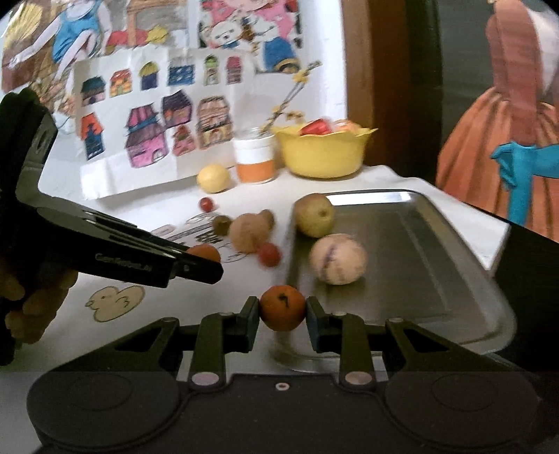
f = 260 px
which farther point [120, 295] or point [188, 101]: Point [188, 101]
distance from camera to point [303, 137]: 17.0 in
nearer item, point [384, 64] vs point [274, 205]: Point [274, 205]
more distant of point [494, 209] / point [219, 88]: Point [494, 209]
